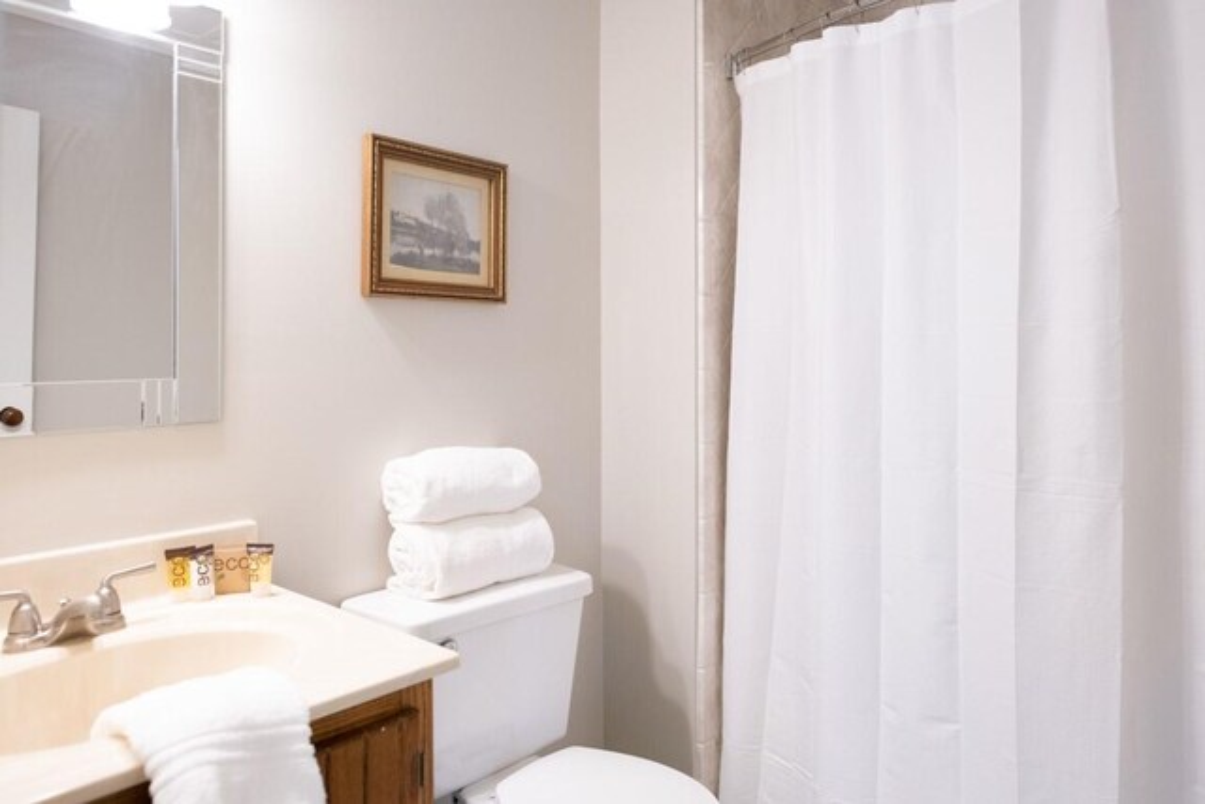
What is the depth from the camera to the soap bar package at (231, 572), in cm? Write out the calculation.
Edge pixels: (231, 544), (231, 594)
Real span parallel to the image plane ≈ 8.2 cm
Span in the image = 594 - 544 = 50 px
Focal length ≈ 790 px
Distance = focal length · real span / span in the image = 790 · 8.2 / 50 = 129.6 cm
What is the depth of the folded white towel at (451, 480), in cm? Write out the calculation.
Edge pixels: (381, 494), (540, 469)
Real span parallel to the image plane ≈ 30.8 cm
Span in the image = √((540 - 381)² + (494 - 469)²) = 161 px
Distance = focal length · real span / span in the image = 790 · 30.8 / 161 = 151.1 cm
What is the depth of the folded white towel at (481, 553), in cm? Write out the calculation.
Edge pixels: (390, 565), (554, 543)
Real span parallel to the image plane ≈ 30.9 cm
Span in the image = √((554 - 390)² + (565 - 543)²) = 165 px
Distance = focal length · real span / span in the image = 790 · 30.9 / 165 = 147.9 cm
